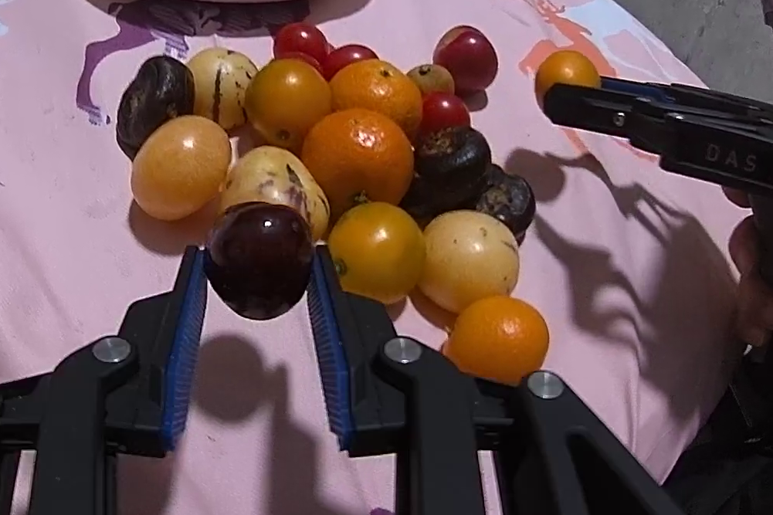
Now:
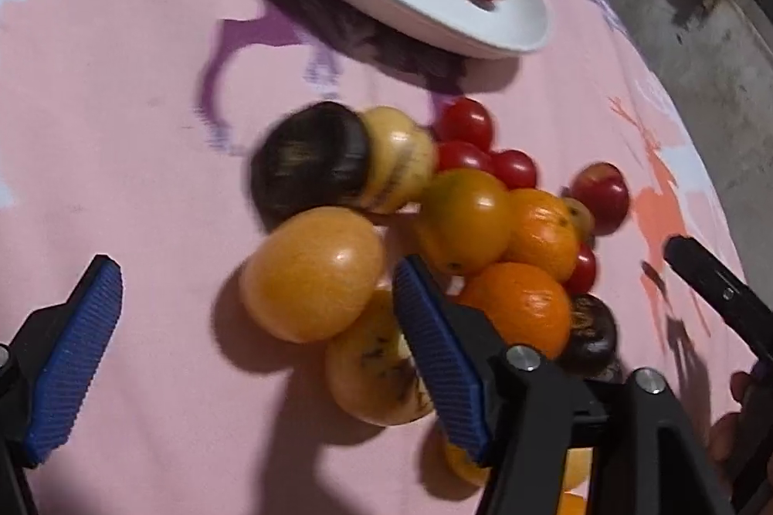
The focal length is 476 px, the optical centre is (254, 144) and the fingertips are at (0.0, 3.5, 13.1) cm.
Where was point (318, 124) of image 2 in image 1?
[144, 73]
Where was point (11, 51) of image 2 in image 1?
out of view
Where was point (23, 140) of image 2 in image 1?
out of view
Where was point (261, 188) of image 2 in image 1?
[121, 132]
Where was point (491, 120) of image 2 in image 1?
[320, 31]
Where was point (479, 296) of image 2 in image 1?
[306, 147]
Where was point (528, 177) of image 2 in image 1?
[362, 59]
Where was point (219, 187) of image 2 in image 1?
[98, 144]
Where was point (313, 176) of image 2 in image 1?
[146, 106]
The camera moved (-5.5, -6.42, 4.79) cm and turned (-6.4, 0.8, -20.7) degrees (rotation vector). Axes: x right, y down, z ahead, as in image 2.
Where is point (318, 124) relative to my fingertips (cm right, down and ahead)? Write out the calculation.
Match in image 1: (144, 73)
Lens distortion: small
With the camera's turn undone = (144, 73) rotated by (6.4, -0.8, 20.7) degrees = (177, -19)
Disparity in y = -19 − 124 = -143 px
Pixels from centre = -19 − 144 = -163 px
Depth = (focal length × move down − pixels from centre × move ahead) / disparity = (476 × (-6.42) − (-163) × 4.79) / (-143) = (-3055.92 − (-780.77)) / (-143) = -2275.15 / (-143) = 15.9 cm
Right of the camera = (x − centre x) × depth / focal length = (318 − 254) × 15.9 / 476 = 2.1 cm
Down from the camera = (y − centre y) × depth / focal length = (124 − 144) × 15.9 / 476 = -0.7 cm
From the fingertips = (right, down, depth) − fingertips = (2.1, -0.7, 15.9) − (0.0, 3.5, 13.1) = (2.1, -4.2, 2.8) cm
Between the fingers? no
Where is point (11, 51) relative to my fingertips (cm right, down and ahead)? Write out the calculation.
Match in image 1: out of view, so can't triangulate
Depth ≈ 15.4 cm
Right of the camera ≈ -8.8 cm
Down from the camera ≈ -3.4 cm
From the fingertips = (right, down, depth) − fingertips = (-8.8, -3.4, 15.4) − (0.0, 3.5, 13.1) = (-8.8, -6.9, 2.3) cm
Between the fingers? no
